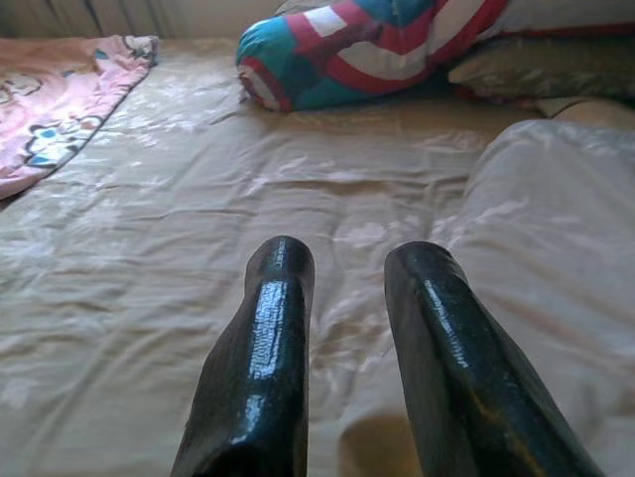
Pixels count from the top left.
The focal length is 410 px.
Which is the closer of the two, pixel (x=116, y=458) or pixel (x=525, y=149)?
pixel (x=116, y=458)
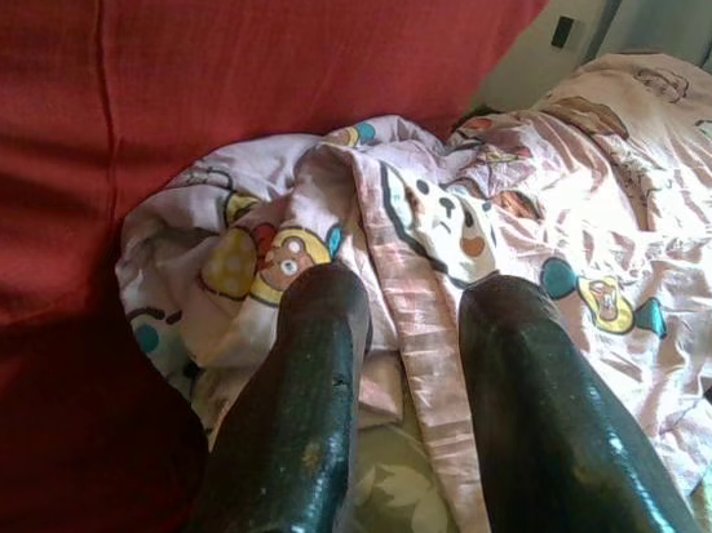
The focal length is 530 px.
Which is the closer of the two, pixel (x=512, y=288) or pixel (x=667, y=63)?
pixel (x=512, y=288)
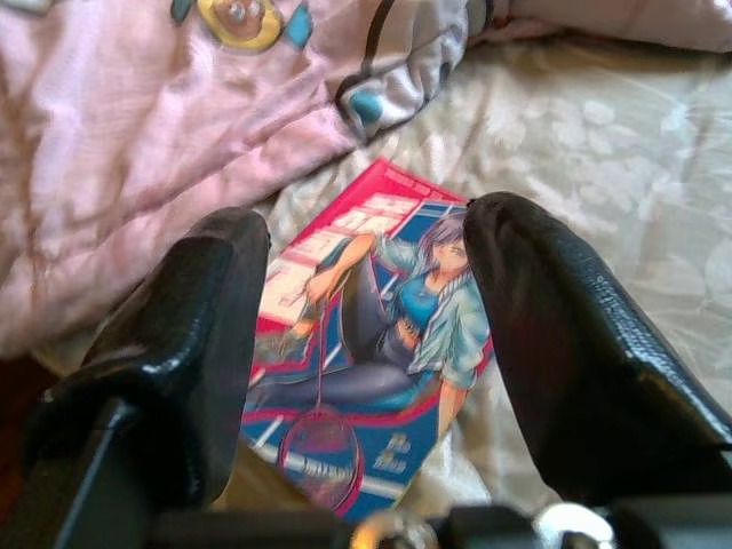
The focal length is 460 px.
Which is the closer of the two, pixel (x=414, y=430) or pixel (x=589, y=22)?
pixel (x=414, y=430)
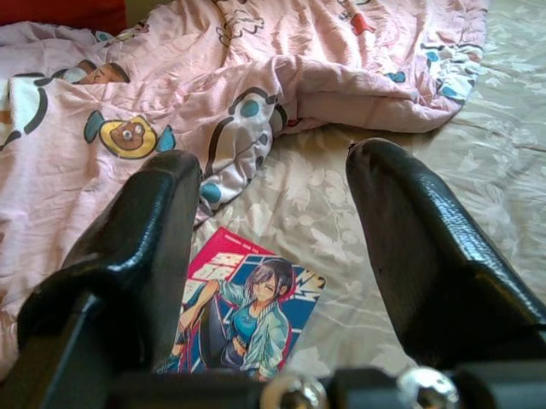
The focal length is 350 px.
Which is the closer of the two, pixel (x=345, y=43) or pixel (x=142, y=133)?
pixel (x=142, y=133)
